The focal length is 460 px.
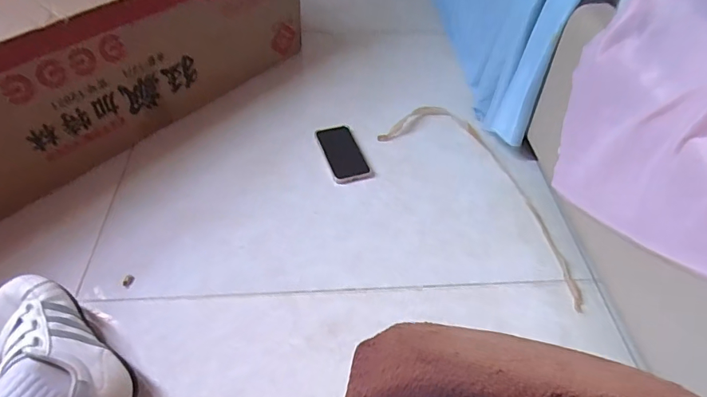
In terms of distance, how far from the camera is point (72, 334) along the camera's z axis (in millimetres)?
570

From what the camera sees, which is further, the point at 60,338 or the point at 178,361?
the point at 178,361

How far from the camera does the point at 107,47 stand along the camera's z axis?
73.9cm

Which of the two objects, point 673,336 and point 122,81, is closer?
point 673,336

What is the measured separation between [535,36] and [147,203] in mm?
729

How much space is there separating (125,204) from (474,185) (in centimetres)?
63.5

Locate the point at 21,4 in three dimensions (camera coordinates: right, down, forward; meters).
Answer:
(-0.486, -0.284, 0.668)

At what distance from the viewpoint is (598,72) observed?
64.5 cm

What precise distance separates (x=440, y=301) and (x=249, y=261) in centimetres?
30.9

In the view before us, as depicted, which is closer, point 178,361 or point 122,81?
point 178,361

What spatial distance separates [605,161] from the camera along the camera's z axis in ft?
2.06

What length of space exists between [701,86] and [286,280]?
1.949ft

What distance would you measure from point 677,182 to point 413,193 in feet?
1.37

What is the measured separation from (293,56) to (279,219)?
53.9 cm

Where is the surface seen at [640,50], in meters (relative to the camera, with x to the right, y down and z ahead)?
(0.370, -0.191, 0.590)

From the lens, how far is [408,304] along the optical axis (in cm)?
70.2

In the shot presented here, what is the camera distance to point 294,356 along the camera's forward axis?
63.3 cm

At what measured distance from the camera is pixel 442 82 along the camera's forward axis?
43.43 inches

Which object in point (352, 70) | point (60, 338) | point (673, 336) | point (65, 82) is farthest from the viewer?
point (352, 70)

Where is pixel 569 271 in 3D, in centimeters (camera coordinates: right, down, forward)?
(35.3, 11.9, 74.7)

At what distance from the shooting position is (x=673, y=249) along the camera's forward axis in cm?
52.3

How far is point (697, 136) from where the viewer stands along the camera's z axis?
0.50m

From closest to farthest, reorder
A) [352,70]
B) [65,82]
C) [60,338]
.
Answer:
[60,338]
[65,82]
[352,70]
